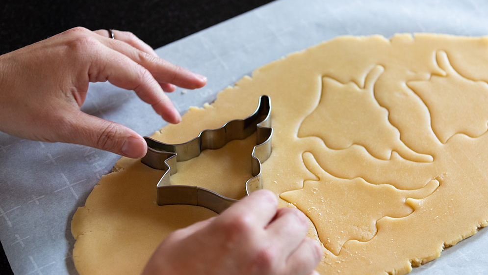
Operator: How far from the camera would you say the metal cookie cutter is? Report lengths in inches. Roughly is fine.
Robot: I'd say 22in.
